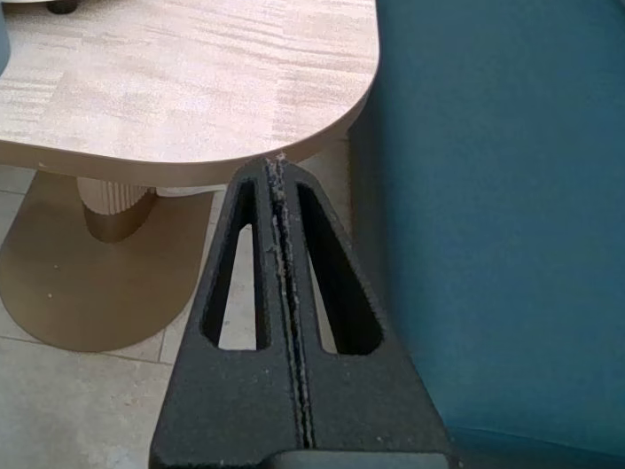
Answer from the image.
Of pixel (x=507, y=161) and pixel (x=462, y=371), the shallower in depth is pixel (x=462, y=371).
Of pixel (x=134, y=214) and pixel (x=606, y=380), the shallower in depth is pixel (x=606, y=380).
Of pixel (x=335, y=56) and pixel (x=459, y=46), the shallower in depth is pixel (x=335, y=56).
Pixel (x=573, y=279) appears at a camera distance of 72.4 cm.
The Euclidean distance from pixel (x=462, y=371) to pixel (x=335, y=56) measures 37.4 cm.
